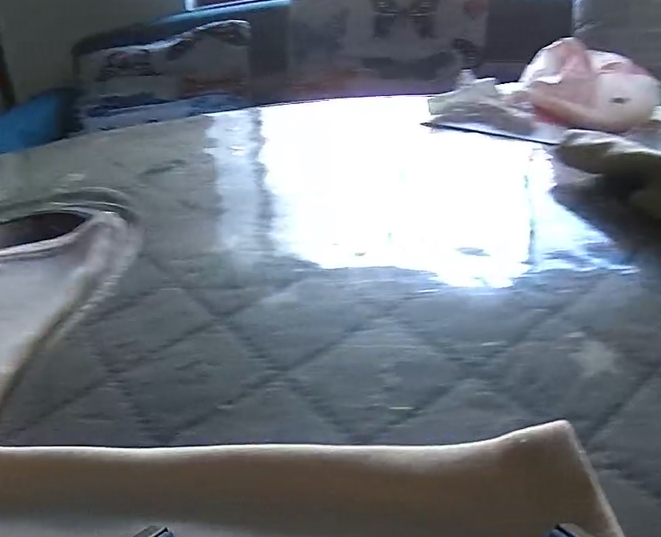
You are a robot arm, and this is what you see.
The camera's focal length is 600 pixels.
Prompt: Please identify which of the point at x=142, y=34 and the point at x=370, y=509 is nearest the camera. Tell me briefly.
Response: The point at x=370, y=509 is closer.

Prompt: the depth at the point at x=611, y=316? Tell me briefly.
Response: Its depth is about 0.242 meters.

Prompt: I'm trying to figure out if the point at x=265, y=56 or the point at x=304, y=291 is closer to the camera. Which? Tell me briefly.
Response: The point at x=304, y=291 is in front.

